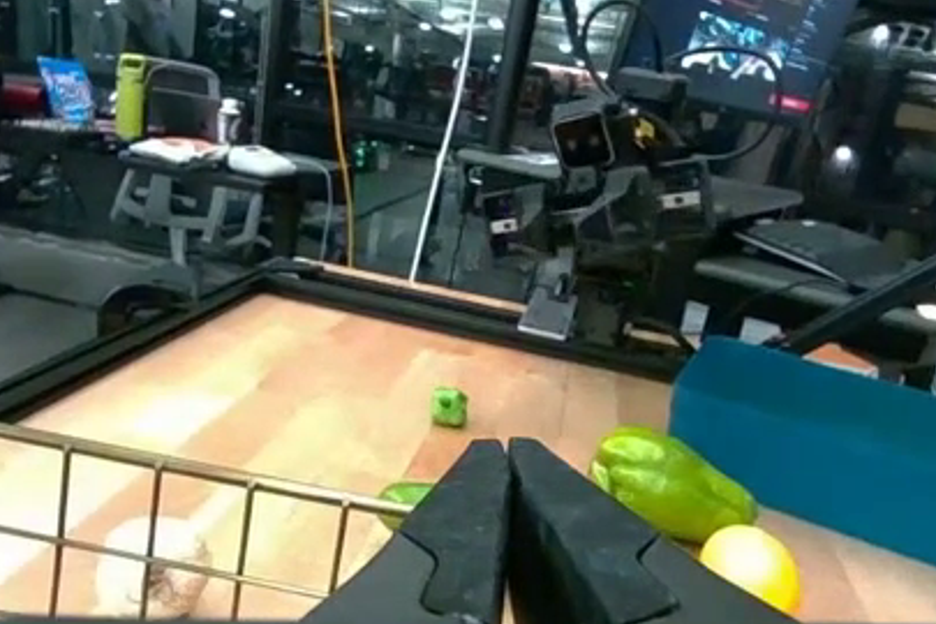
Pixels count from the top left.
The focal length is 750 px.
Input: Would a sideways shift to the camera's left take the gripper toward or away from the yellow lemon?
[A] away from
[B] toward
Output: A
Input: If the yellow lemon were slid sideways to the nearer side edge of the photo, which edge would it reach, left or right?
[A] right
[B] left
Output: A
